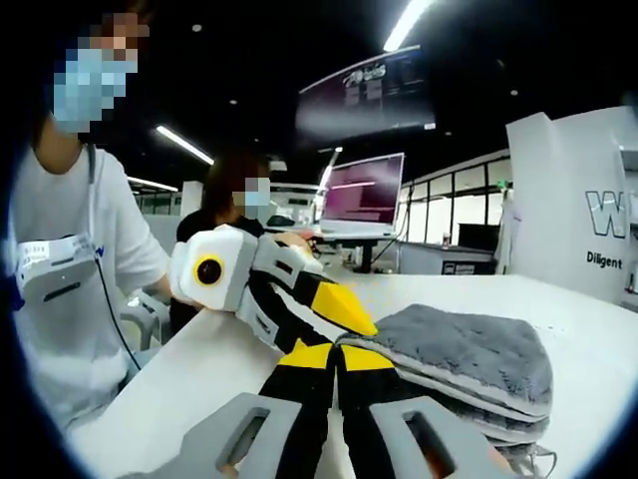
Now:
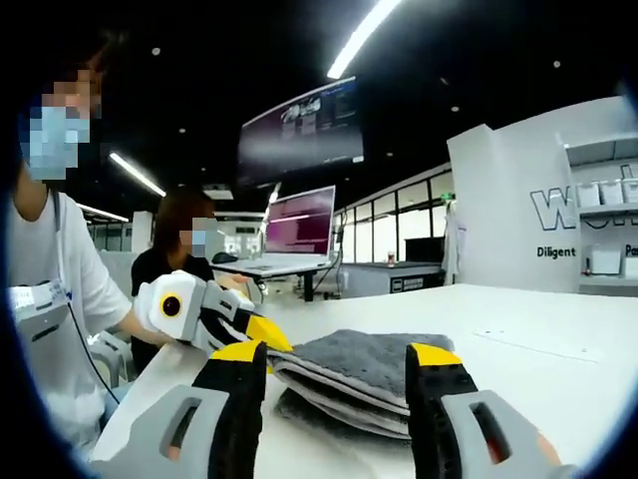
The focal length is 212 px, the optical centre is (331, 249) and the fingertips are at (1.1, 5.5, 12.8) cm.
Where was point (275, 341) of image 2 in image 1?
[354, 321]
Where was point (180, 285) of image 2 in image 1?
[223, 244]
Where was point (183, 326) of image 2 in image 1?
[226, 295]
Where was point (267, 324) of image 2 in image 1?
[344, 295]
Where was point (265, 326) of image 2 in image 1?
[341, 297]
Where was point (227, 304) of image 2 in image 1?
[286, 266]
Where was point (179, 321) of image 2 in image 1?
[220, 290]
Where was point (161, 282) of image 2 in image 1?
[198, 241]
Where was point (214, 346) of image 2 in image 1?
[264, 325]
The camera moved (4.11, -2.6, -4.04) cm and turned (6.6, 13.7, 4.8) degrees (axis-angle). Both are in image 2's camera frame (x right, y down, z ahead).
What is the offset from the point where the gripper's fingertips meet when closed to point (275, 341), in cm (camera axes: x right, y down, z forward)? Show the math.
In image 1: (354, 321)
Lens distortion: too large to triangulate
Depth ≈ 17.4 cm
Right of the camera ≈ -5.0 cm
Down from the camera ≈ 8.3 cm
Offset = (right, down, depth) − fingertips = (-5.0, 8.3, 17.4) − (1.1, 5.5, 12.8) = (-6.1, 2.8, 4.6) cm
Between the fingers? no
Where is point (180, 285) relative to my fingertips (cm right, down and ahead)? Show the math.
In image 1: (223, 244)
Lens distortion: too large to triangulate
Depth ≈ 18.5 cm
Right of the camera ≈ -16.4 cm
Down from the camera ≈ 3.9 cm
Offset = (right, down, depth) − fingertips = (-16.4, 3.9, 18.5) − (1.1, 5.5, 12.8) = (-17.5, -1.6, 5.7) cm
Between the fingers? no
